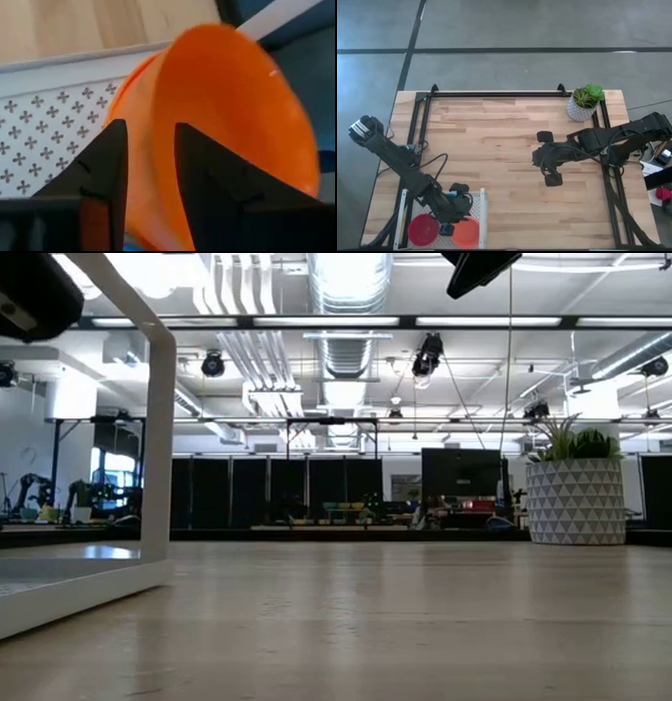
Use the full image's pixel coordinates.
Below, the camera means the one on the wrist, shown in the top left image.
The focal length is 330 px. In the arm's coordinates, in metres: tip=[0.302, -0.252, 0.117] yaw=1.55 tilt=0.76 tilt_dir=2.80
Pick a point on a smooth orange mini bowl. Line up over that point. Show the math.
Smooth orange mini bowl: at (223, 121)
Spot straight below the gripper: (95, 166)
Gap right in the image ≈ 0.066 m
Gap up in the image ≈ 0.022 m
Image right, in the arm's axes = (cos(yaw), sin(yaw)) = (cos(1.55), sin(1.55)) = (0.021, 1.000)
Image up, in the arm's axes = (-sin(yaw), cos(yaw)) = (-1.000, 0.021)
Move = gap right × image right + gap up × image up = 0.066 × (0.021, 1.000) + 0.022 × (-1.000, 0.021) = (-0.021, 0.066) m
Goal = tip + move = (0.302, -0.252) + (-0.021, 0.066) = (0.281, -0.186) m
Distance to move = √((-0.021)² + 0.066²) = 0.069 m
Lined up to begin with (within 0.02 m)? 0.069 ≥ 0.02, so no
